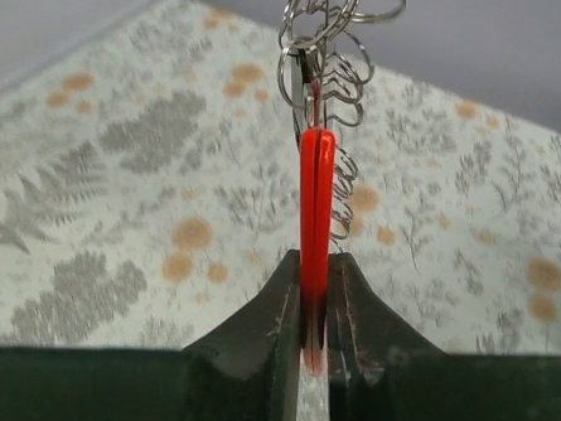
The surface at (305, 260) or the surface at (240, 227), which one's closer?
surface at (305, 260)

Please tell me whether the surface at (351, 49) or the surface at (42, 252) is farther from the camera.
surface at (351, 49)

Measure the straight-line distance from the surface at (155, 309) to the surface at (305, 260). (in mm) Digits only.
365

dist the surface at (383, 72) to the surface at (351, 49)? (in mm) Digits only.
82

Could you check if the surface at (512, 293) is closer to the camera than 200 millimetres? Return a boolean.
False

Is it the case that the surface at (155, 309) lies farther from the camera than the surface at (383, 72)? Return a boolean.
False

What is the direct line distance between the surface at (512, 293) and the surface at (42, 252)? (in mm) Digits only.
453

